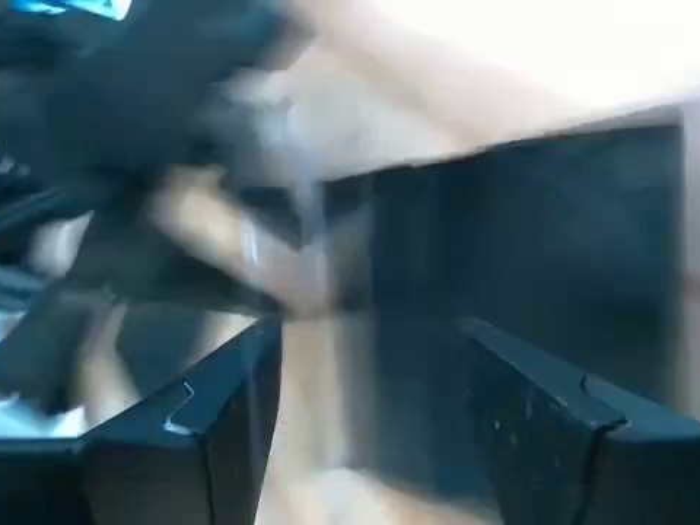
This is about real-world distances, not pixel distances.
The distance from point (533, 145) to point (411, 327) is 8.4 cm.
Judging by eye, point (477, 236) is 18.2 cm from the camera.
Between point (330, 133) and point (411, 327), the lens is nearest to point (411, 327).
